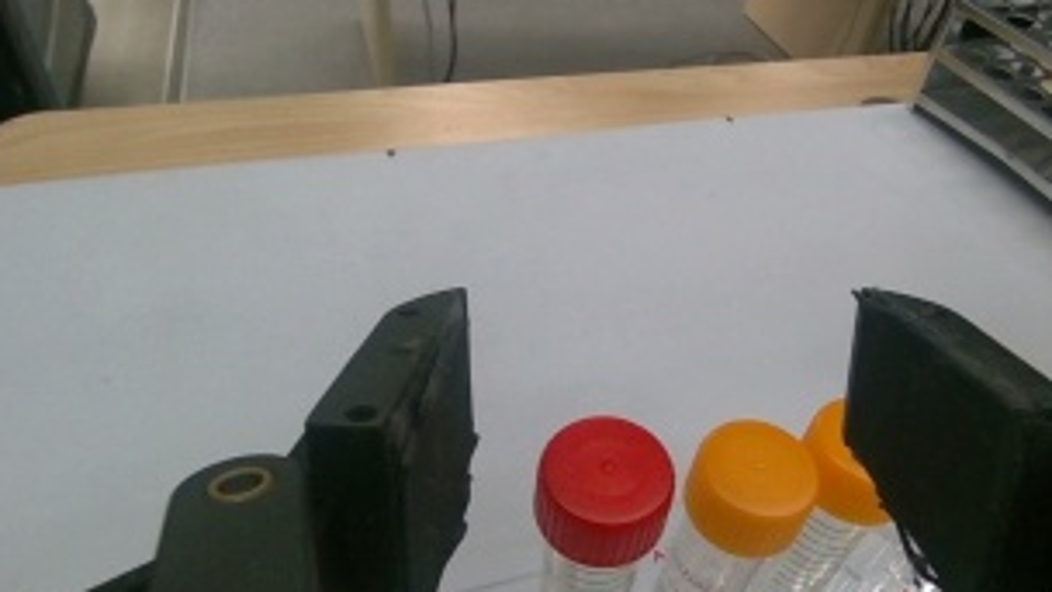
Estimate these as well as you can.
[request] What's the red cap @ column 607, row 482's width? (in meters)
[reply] About 0.02m.
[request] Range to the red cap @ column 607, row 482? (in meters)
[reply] About 0.11m.
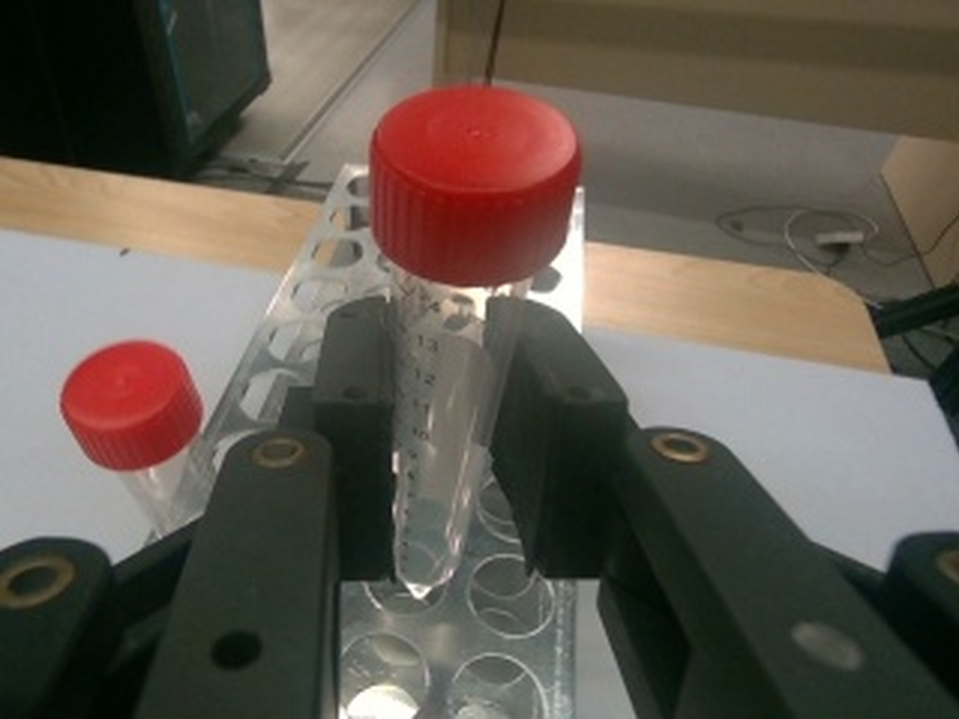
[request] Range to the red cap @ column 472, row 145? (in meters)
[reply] About 0.05m.
